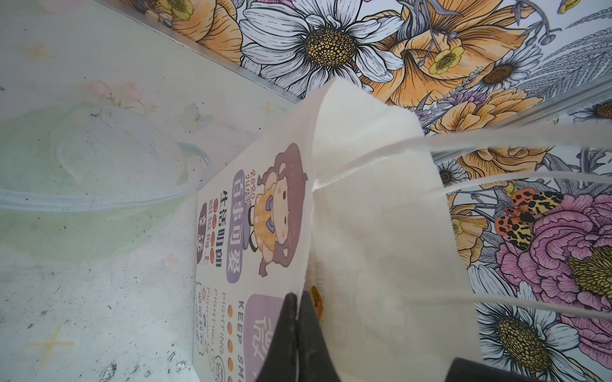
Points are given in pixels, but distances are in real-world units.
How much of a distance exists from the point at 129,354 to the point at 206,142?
0.900ft

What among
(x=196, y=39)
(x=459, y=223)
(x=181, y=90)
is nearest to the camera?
(x=181, y=90)

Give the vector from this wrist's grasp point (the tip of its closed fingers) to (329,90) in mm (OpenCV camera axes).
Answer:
(19, -102, 32)

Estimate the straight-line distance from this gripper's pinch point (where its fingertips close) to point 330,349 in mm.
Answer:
121

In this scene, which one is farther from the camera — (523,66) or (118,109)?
(523,66)

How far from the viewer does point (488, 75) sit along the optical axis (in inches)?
19.32

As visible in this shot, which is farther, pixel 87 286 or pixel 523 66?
pixel 523 66

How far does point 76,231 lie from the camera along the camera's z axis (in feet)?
0.801

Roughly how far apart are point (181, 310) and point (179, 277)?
1.51 inches

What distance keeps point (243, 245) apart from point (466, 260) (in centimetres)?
76.8

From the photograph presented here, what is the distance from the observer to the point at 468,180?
0.692 meters

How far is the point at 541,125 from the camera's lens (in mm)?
569

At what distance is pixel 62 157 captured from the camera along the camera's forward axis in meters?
0.257

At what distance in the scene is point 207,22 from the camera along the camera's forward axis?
1.314 ft

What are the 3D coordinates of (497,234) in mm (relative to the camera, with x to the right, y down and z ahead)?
(563, 133, 605)

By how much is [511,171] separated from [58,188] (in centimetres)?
95.2

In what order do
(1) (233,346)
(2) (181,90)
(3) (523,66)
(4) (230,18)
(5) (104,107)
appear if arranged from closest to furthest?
1. (1) (233,346)
2. (5) (104,107)
3. (2) (181,90)
4. (4) (230,18)
5. (3) (523,66)

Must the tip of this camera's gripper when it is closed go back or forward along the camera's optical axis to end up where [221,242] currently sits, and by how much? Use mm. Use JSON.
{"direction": "forward", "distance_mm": 96}

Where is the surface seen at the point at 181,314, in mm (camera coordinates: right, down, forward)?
(-149, 156, 274)

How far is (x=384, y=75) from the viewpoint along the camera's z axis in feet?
1.619

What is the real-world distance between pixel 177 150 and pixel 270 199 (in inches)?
10.80

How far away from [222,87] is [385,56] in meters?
0.342

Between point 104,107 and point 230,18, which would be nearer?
point 104,107

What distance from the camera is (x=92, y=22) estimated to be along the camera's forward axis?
12.64 inches

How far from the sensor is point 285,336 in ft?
0.233

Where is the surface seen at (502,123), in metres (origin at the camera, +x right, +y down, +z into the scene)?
(0.595, -0.163, 0.624)

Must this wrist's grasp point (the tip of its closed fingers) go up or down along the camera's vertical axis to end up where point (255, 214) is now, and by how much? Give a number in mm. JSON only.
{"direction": "up", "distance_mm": 33}
